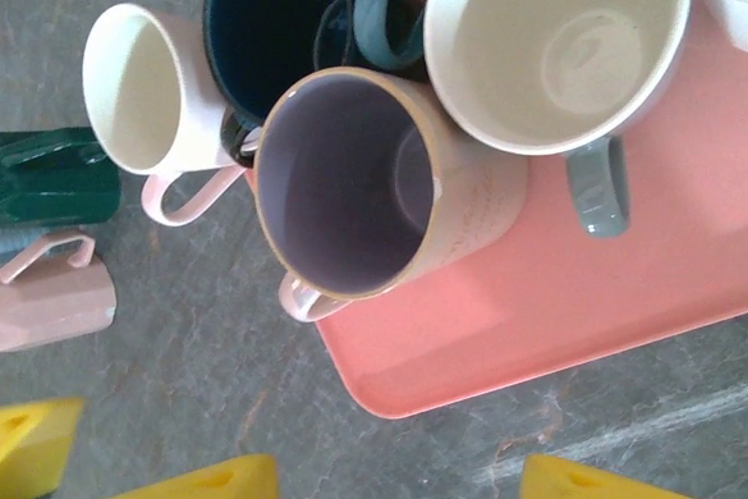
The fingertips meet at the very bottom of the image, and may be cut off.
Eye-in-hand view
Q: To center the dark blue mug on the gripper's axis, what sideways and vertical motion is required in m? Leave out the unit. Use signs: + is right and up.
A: [-0.070, +0.079]
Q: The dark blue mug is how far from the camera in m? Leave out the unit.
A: 0.270
